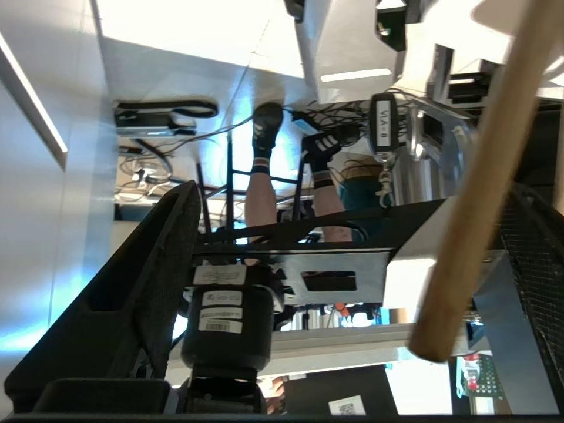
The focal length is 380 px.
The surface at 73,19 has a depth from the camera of 66.8 cm.
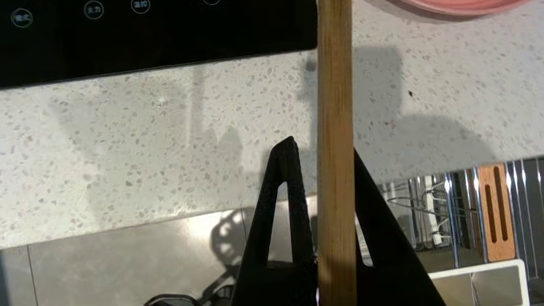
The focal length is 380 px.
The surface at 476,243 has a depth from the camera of 53.9 cm.
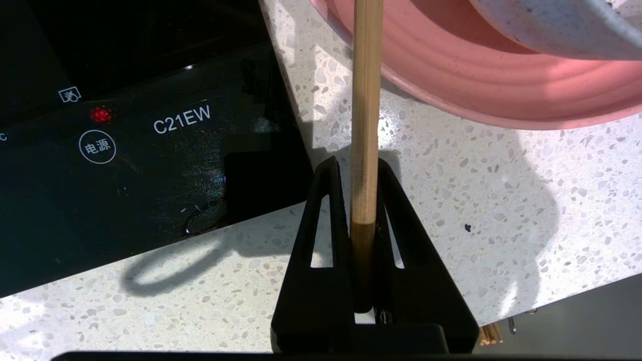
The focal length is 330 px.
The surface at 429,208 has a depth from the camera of 14.3 cm.
